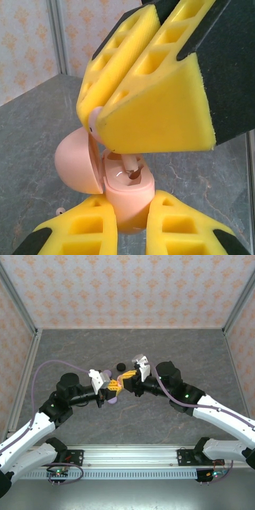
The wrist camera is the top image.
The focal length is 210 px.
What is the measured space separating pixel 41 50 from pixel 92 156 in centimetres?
81.5

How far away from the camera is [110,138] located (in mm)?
72

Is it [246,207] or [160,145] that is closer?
[160,145]

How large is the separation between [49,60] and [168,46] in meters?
0.857

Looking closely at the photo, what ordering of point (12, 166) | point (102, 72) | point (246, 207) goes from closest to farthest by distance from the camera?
point (102, 72) → point (246, 207) → point (12, 166)

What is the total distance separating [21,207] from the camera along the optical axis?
37.4 centimetres

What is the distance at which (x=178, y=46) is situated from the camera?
2.50 inches

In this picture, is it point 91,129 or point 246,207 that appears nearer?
point 91,129

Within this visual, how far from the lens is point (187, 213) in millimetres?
69

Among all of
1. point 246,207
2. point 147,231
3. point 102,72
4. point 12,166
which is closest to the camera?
point 147,231

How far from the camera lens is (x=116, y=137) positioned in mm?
72

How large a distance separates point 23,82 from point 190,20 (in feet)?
2.566

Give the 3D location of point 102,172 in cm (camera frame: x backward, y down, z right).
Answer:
(-8.5, 1.8, -1.0)

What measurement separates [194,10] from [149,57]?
2.4 cm

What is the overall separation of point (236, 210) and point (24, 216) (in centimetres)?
38.0

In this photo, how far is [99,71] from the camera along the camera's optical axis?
0.091m

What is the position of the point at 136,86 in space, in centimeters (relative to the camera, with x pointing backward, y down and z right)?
(-6.5, -1.3, 0.3)

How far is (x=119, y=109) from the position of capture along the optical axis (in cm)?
6.6

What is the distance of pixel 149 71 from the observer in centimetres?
7.4

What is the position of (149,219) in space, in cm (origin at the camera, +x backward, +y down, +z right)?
(-6.6, 2.9, 0.7)

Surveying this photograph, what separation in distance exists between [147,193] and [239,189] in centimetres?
42.2

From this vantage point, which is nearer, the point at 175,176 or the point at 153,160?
the point at 175,176

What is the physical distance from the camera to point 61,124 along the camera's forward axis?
1.890ft
